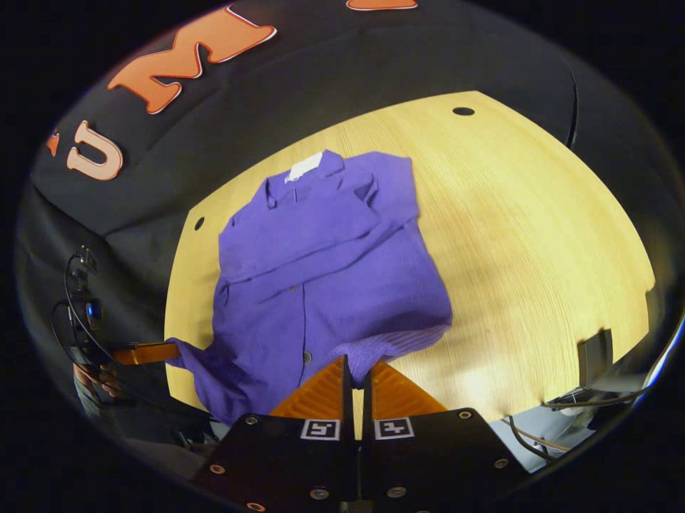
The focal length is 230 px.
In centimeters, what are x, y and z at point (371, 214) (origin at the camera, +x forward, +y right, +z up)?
(29.8, 3.8, 6.4)

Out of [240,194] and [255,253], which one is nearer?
[255,253]

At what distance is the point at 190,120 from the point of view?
0.376 meters

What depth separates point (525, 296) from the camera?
0.196m

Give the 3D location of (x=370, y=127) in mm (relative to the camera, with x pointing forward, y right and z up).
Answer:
(482, 67, 364)

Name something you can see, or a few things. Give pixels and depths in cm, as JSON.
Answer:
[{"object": "purple garment", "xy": [326, 264], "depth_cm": 31.6}, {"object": "wooden table", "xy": [533, 249], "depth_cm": 21.2}]

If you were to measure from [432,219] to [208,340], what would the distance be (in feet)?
1.585

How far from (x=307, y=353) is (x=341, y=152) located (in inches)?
18.15

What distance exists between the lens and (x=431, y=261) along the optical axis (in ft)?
0.867

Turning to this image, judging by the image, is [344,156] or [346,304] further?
[344,156]

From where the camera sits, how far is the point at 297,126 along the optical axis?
1.742 ft

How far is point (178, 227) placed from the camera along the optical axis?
78.7 cm

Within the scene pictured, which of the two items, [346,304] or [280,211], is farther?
[280,211]

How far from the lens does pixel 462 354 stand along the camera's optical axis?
0.202 metres

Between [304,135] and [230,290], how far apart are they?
0.512 m

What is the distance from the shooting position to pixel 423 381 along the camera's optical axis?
0.205 meters

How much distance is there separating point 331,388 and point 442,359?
0.167m

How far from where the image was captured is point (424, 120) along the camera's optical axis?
1.376 ft
